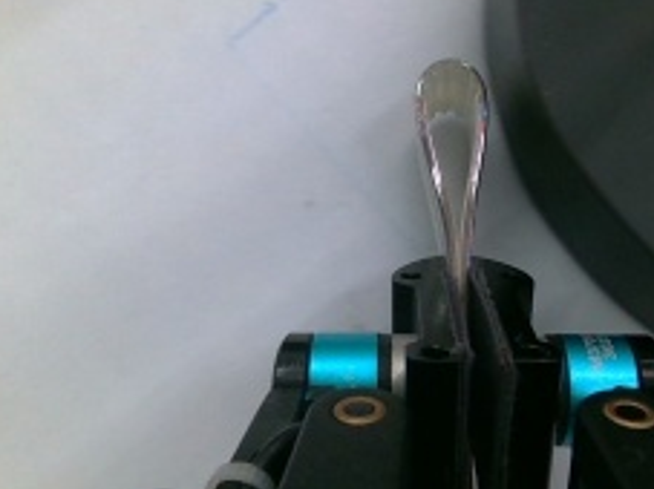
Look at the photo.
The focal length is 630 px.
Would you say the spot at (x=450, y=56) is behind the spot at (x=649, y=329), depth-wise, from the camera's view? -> Yep
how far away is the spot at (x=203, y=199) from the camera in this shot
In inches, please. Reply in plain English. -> I'd say 5.1 inches.
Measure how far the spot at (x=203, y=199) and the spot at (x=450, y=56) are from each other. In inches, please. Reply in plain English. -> Close to 2.3 inches.
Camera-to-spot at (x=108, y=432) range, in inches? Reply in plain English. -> About 4.8 inches.
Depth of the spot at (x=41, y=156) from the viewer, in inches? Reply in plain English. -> Estimated at 5.5 inches.
